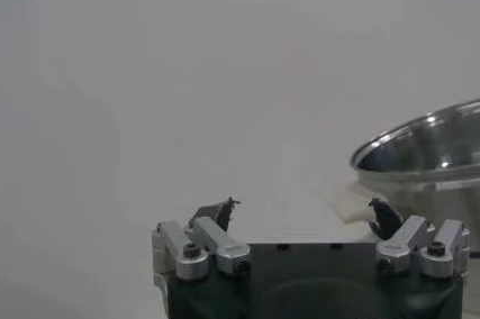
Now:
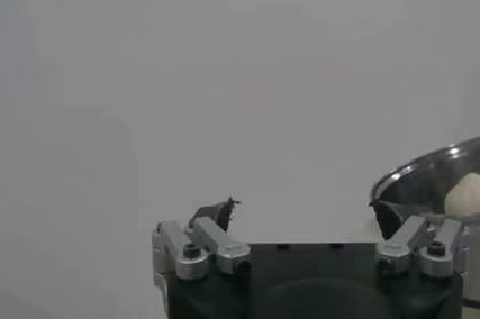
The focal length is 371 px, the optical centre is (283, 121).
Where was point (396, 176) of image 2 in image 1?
[375, 144]
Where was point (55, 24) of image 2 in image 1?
[29, 1]
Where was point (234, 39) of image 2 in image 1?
[214, 15]
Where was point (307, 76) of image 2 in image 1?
[288, 52]
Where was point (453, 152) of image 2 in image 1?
[430, 120]
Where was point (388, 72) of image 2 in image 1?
[368, 47]
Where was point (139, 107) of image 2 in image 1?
[120, 85]
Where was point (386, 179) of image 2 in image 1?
[365, 147]
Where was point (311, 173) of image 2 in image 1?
[294, 148]
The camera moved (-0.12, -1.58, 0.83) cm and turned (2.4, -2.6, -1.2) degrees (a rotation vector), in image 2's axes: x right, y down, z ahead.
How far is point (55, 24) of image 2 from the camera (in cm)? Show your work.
Match in image 1: (29, 1)
Lens distortion: small
With the camera's turn undone = (29, 1) rotated by (-2.4, 2.6, 1.2) degrees = (58, 16)
Shift in y = 16 - 24 = -8 px, too small to triangulate
Estimated depth: about 63.2 cm
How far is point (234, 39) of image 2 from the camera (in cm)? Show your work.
Match in image 1: (214, 15)
Lens distortion: small
With the camera's turn undone = (214, 15) rotated by (-2.4, 2.6, 1.2) degrees = (234, 31)
Shift in y = 31 - 39 = -8 px, too small to triangulate
Estimated depth: about 65.9 cm
